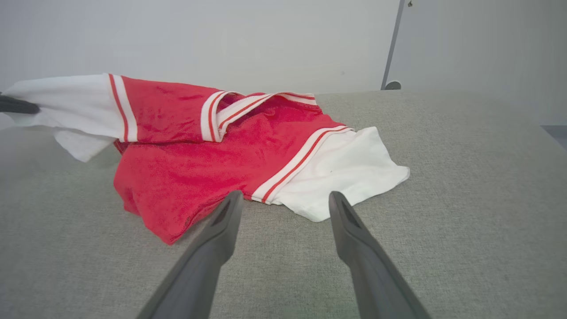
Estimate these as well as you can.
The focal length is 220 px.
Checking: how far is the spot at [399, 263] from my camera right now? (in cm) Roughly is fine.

18 centimetres.

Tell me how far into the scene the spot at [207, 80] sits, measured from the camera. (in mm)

563 millimetres, roughly.

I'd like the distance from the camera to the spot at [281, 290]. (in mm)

I'd say 173 millimetres.

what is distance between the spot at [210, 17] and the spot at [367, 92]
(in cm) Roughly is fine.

About 37 centimetres.

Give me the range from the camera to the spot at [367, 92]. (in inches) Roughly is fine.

Approximately 15 inches.

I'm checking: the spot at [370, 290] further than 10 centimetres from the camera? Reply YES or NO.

NO

